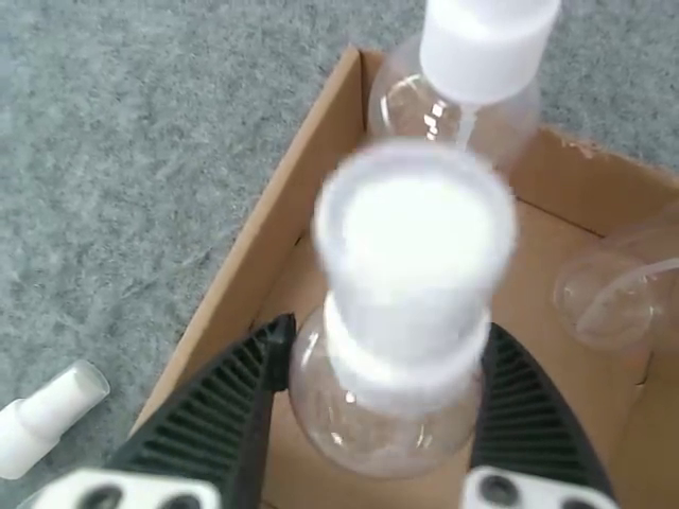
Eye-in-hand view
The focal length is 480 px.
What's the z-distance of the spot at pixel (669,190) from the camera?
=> 7.0 inches.
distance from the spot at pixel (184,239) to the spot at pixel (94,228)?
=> 1.6 inches.
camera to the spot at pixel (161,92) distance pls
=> 9.5 inches.
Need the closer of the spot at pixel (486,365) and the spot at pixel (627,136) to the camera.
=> The spot at pixel (486,365).
